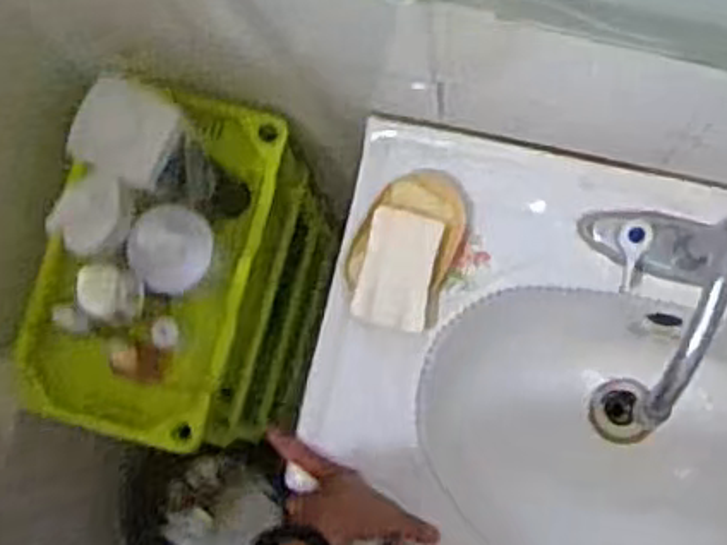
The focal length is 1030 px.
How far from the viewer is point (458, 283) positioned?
94.4 cm

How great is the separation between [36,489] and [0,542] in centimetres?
6.1

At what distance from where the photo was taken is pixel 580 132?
3.069 ft

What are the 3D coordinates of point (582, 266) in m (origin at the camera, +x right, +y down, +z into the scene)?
(0.204, -0.006, 0.950)

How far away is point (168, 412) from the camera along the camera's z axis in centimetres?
103.7

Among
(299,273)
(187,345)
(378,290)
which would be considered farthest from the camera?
(299,273)

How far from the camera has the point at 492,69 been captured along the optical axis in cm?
92.7

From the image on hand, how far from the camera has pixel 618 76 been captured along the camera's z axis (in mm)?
925

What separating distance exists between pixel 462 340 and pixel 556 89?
24.6 cm

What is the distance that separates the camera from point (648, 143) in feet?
3.039

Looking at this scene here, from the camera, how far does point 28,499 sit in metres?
1.022

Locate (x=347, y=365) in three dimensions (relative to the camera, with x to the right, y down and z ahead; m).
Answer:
(-0.015, 0.085, 0.931)

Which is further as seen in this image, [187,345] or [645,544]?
[187,345]

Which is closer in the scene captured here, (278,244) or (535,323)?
(535,323)

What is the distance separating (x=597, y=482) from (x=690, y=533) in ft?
0.317

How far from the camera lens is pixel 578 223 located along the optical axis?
947 mm

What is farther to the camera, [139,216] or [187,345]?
[187,345]

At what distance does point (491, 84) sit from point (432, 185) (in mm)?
107

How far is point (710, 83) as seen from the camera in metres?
0.906

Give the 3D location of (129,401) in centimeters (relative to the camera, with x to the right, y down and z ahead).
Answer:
(-23.2, 12.8, 102.5)

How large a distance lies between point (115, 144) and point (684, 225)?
1.620 feet

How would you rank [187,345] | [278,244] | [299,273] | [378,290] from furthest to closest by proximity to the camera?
1. [299,273]
2. [278,244]
3. [187,345]
4. [378,290]

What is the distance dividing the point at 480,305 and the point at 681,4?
0.380m
